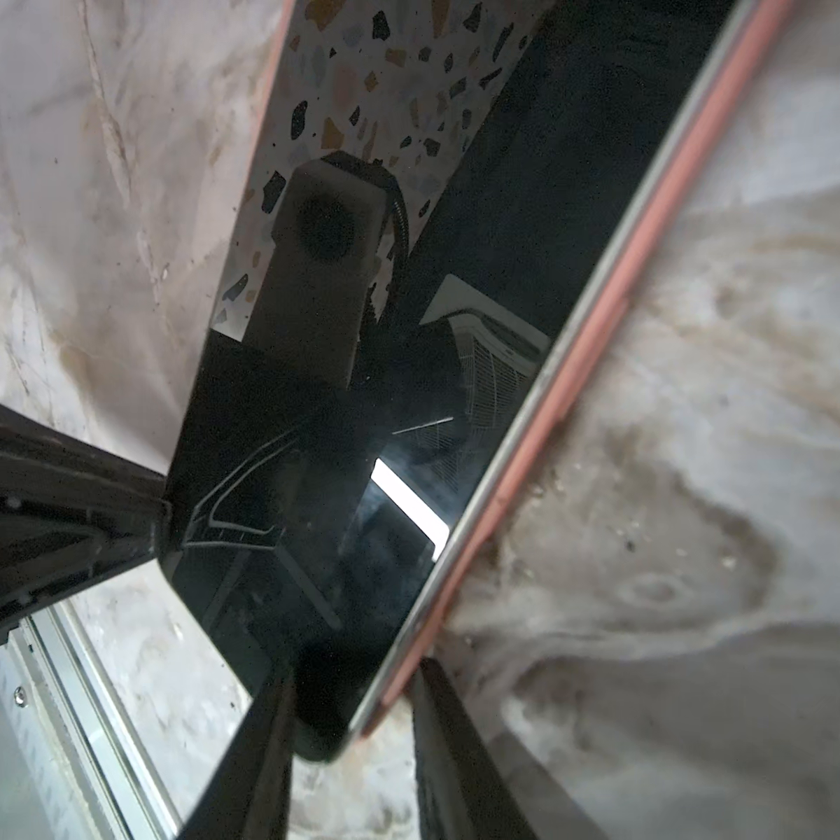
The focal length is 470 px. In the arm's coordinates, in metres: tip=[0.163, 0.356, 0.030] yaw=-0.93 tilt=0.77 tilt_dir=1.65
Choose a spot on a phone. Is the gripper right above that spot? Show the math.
Phone: pixel (353, 459)
Going straight down, the gripper lands at: (351, 685)
Error right in the image ≈ 0.001 m
Error up in the image ≈ 0.044 m
Image right, in the arm's axes = (cos(yaw), sin(yaw)) = (cos(-0.93), sin(-0.93)) = (0.598, -0.802)
Image up, in the arm's axes = (-sin(yaw), cos(yaw)) = (0.802, 0.598)
Move = error right × image right + error up × image up = 0.001 × (0.598, -0.802) + 0.044 × (0.802, 0.598) = (0.036, 0.026) m
Target = tip + move = (0.163, 0.356) + (0.036, 0.026) = (0.199, 0.382) m
Distance to move = √(0.036² + 0.026²) = 0.044 m
Lined up (within 0.02 m)? 0.044 ≥ 0.02, so no
